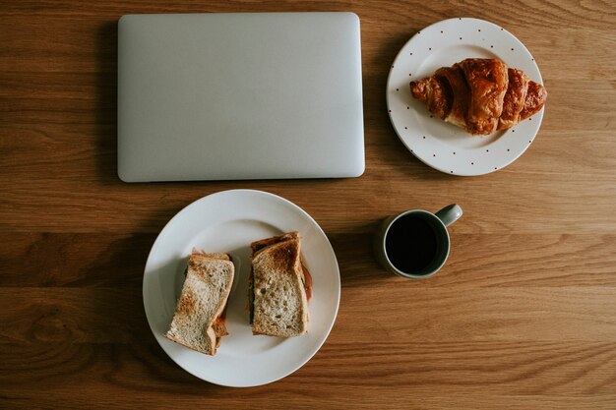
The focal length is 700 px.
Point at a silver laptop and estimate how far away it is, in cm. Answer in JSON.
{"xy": [238, 95], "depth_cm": 88.0}
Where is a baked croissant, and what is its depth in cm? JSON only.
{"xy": [480, 94], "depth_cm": 85.6}
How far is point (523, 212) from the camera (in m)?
0.921
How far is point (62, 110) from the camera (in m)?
0.910
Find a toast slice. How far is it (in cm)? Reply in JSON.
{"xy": [278, 287], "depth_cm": 86.1}
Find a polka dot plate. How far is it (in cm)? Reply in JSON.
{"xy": [438, 132], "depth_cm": 90.4}
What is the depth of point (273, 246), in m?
0.860
